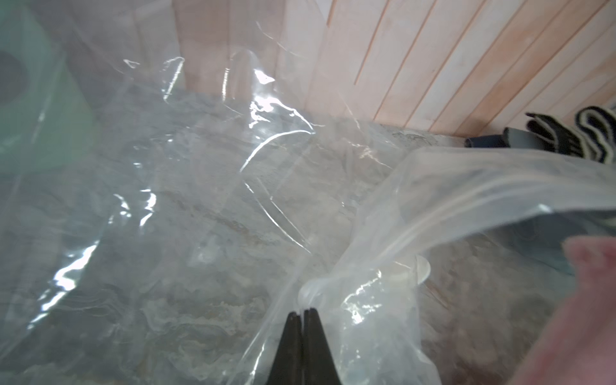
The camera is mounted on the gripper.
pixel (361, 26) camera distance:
312 millimetres.
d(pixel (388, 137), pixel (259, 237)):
281 millimetres.
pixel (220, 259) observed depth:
203 millimetres.
